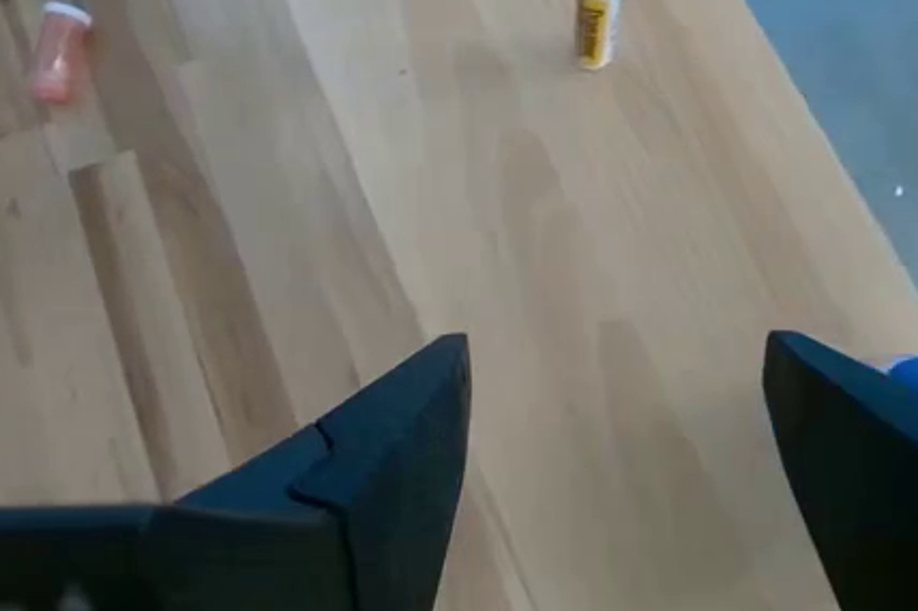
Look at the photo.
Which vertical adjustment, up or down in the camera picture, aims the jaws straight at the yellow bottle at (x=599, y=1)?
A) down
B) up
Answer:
B)
